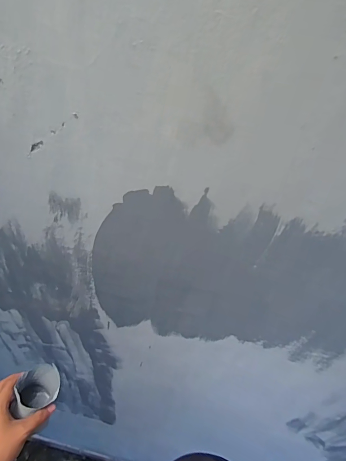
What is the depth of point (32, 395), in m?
0.572
